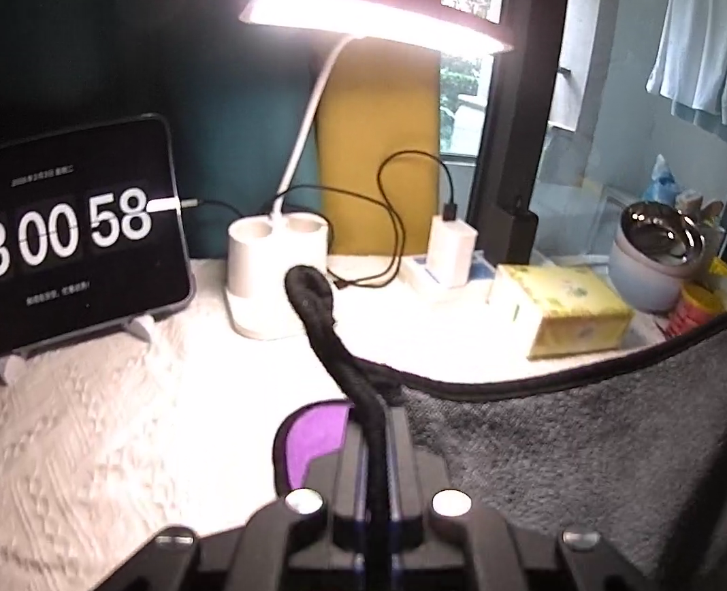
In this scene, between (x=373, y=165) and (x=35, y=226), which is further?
(x=373, y=165)

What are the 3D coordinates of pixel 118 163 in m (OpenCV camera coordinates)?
(-0.217, -0.119, 0.311)

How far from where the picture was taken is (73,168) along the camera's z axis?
0.943 ft

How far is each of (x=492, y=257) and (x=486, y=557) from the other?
413 millimetres

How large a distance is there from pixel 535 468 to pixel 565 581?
0.068 m

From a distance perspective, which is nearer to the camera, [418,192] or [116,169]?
[116,169]

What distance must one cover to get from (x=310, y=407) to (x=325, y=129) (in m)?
0.247

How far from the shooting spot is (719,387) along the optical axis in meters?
0.137

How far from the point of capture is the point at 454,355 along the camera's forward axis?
1.146 ft

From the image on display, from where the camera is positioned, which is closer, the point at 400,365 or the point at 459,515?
the point at 459,515

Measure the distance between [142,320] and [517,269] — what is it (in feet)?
1.143

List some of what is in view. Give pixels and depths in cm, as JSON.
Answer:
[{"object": "white table cover", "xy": [56, 457], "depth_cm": 20.7}, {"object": "grey towel", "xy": [601, 457], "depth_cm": 12.0}]

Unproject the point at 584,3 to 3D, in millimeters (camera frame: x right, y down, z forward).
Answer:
(1196, -1637, 1640)

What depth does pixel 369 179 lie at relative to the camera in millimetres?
403

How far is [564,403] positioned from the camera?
0.461 ft

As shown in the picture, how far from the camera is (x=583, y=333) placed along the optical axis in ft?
1.138

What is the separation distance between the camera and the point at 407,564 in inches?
2.48

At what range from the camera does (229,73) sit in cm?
31.4
